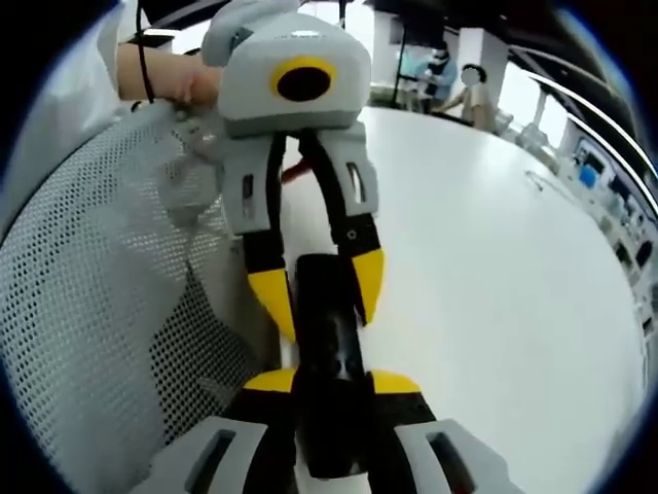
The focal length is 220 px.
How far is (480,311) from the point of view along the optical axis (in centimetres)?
14.7

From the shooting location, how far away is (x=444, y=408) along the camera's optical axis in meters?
0.104

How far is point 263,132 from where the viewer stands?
0.098m

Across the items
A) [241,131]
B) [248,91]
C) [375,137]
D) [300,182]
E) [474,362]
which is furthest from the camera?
[375,137]

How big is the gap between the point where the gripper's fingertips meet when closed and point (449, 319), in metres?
0.082

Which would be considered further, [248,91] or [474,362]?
[474,362]

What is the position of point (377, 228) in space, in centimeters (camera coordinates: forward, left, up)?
(20.1, -4.5, 3.3)

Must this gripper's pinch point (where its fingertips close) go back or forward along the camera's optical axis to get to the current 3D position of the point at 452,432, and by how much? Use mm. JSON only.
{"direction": "back", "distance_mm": 81}

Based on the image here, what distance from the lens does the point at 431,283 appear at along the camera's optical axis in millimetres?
164

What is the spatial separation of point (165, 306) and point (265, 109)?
13.8 centimetres

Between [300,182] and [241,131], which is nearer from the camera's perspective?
[241,131]

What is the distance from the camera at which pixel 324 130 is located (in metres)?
0.107

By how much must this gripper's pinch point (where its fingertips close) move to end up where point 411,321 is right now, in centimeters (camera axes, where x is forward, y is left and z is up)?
(1.6, -4.7, 1.4)

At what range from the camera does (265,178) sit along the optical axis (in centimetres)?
10.2

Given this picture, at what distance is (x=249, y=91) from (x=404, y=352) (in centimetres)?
16.9

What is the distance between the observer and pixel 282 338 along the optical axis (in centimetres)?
13.3

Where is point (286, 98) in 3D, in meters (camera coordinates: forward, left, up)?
(0.073, 0.019, 0.072)

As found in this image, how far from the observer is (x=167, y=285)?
0.124 meters

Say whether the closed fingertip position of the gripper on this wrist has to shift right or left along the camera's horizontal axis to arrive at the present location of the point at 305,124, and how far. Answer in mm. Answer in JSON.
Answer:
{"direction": "left", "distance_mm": 24}

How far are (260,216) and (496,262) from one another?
222 millimetres

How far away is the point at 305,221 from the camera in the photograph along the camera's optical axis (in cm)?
20.4

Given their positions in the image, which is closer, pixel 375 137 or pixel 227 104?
pixel 227 104

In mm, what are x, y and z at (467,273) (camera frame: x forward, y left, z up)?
(171, -125, -8)

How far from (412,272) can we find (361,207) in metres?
0.085

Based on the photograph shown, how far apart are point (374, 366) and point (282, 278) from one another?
0.080 metres

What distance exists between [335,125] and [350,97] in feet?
0.084

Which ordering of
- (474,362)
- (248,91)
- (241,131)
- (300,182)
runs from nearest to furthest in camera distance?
1. (248,91)
2. (241,131)
3. (474,362)
4. (300,182)
